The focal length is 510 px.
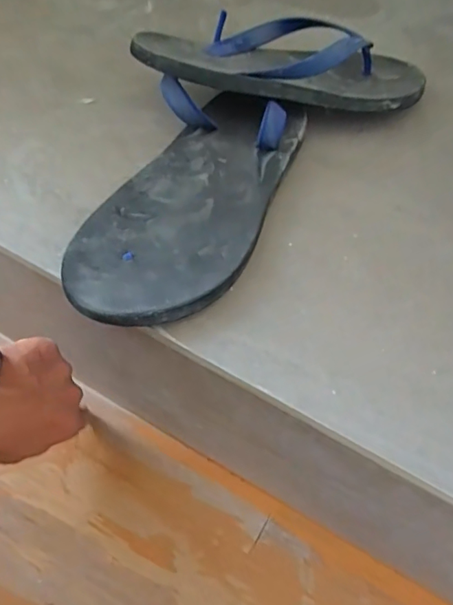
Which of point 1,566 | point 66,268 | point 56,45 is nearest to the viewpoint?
point 66,268

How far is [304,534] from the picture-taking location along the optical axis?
452mm

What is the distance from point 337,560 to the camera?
44.1cm

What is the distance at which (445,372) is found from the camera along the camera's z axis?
0.35 metres

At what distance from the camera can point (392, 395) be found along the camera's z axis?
33.3 cm

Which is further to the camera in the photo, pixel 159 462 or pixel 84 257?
pixel 159 462

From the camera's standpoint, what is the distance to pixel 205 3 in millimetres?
620

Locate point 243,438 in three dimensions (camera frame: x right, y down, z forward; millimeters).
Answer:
(13, 105, 400)

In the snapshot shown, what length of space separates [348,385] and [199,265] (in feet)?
0.42

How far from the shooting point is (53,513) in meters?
0.44

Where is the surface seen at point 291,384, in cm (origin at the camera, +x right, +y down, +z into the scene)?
(4.1, 5.3, 33.2)

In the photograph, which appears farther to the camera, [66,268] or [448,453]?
[66,268]

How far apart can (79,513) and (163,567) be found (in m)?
0.09

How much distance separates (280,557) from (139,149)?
37.0 cm

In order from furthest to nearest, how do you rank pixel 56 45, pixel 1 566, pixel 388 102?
pixel 56 45, pixel 388 102, pixel 1 566

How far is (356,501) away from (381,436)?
0.09m

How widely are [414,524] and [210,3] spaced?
0.59 metres

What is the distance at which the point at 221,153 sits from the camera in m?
0.43

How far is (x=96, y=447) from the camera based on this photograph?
476 mm

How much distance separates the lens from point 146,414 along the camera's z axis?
472 mm

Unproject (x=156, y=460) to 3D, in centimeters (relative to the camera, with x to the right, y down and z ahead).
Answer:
(-6.5, 14.5, 47.3)

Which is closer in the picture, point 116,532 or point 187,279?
point 187,279

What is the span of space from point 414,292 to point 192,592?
29.4 centimetres
